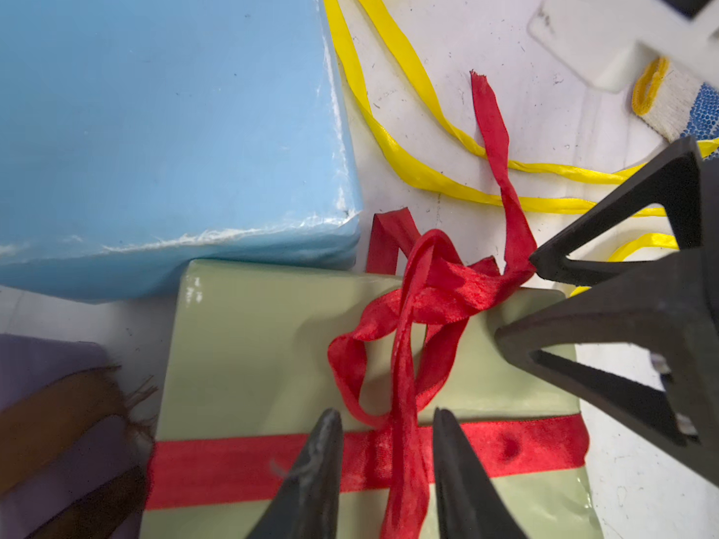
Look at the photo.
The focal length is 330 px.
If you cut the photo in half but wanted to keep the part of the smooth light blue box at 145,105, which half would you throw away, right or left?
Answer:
right
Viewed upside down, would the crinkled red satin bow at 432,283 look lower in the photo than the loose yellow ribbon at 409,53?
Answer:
no
